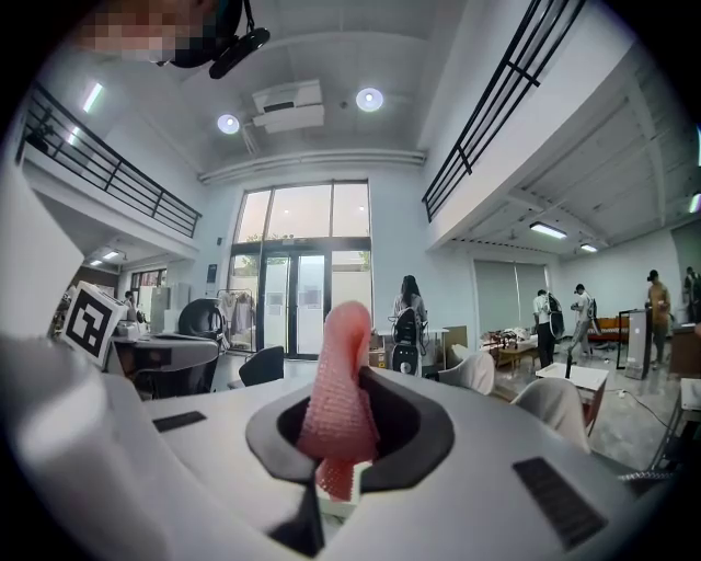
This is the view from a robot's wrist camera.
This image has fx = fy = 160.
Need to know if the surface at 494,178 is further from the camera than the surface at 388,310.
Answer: no
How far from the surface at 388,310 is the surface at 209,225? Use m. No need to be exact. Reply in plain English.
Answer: About 5.1 meters apart.
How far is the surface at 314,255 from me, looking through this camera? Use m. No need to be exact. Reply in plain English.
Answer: Depth: 3.7 meters.
